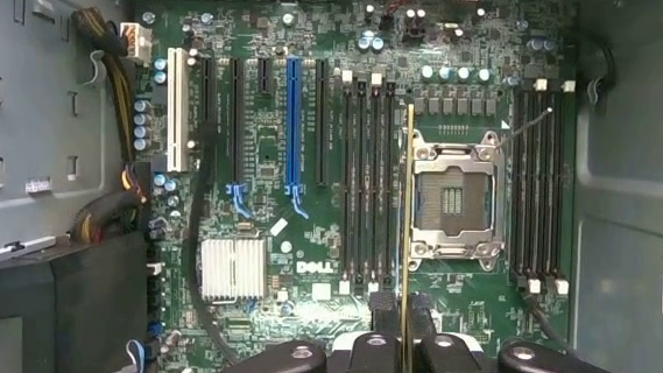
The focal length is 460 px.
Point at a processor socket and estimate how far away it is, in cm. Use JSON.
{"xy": [458, 178], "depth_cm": 33.5}
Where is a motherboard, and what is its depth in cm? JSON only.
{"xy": [308, 86], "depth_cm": 33.3}
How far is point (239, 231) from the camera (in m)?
0.335
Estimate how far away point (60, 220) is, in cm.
25.9
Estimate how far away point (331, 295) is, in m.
0.338
